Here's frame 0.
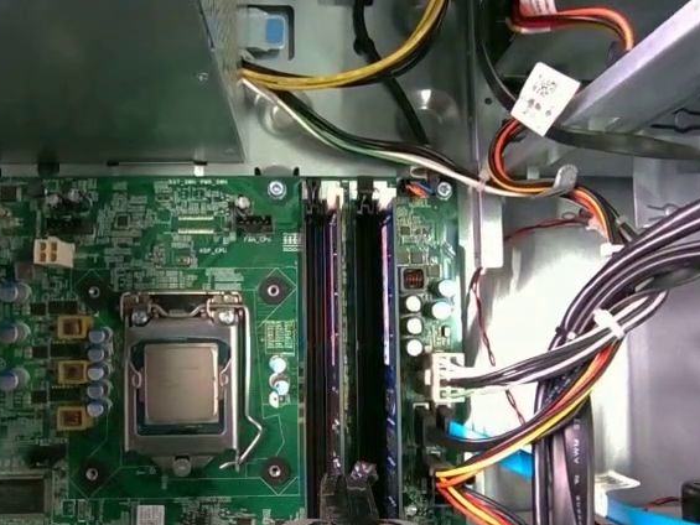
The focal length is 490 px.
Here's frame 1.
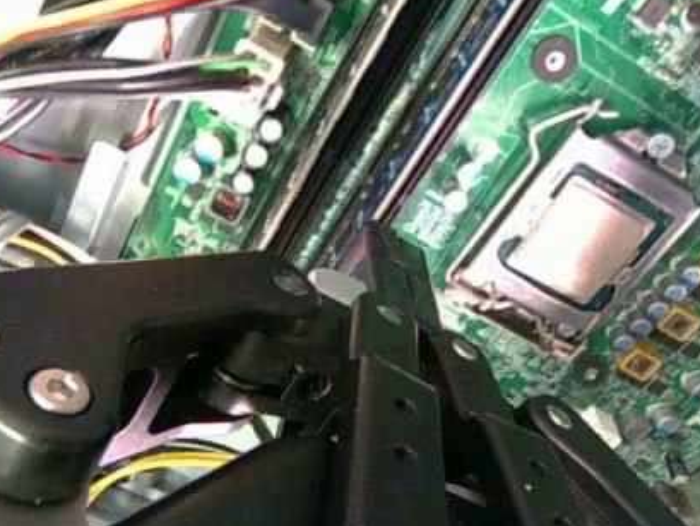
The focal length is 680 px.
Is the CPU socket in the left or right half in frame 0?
left
